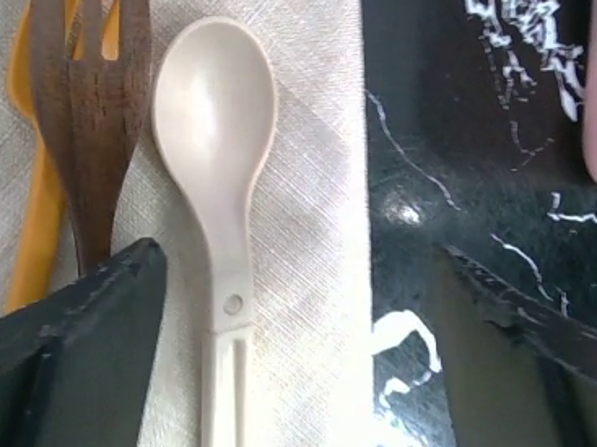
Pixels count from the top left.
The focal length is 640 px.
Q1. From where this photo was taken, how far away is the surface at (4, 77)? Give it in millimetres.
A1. Roughly 130 mm.

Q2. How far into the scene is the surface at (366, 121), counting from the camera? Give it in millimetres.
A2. Roughly 197 mm from the viewpoint.

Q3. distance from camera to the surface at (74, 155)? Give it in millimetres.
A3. Approximately 130 mm.

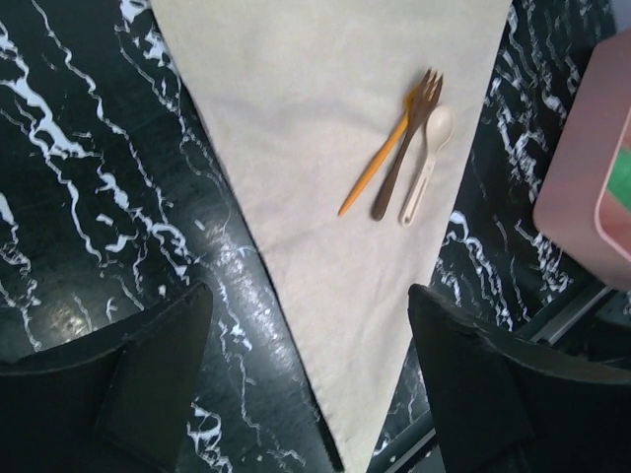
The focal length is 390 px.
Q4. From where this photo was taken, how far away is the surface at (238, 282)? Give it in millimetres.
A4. Roughly 330 mm.

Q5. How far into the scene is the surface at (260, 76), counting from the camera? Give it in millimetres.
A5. Roughly 328 mm from the viewpoint.

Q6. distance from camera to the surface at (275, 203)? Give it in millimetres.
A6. Approximately 338 mm.

